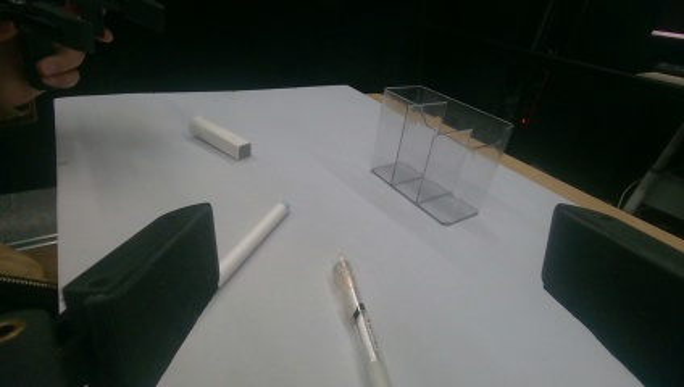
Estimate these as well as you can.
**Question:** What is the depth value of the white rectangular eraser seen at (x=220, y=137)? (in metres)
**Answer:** 0.408 metres

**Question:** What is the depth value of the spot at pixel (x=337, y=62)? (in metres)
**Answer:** 1.263 metres

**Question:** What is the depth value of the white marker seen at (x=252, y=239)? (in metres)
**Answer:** 0.276 metres

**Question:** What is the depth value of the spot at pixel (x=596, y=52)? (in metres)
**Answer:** 1.568 metres

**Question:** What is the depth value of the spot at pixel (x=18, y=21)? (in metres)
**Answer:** 0.262 metres

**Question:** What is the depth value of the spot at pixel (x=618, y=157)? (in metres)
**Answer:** 1.469 metres

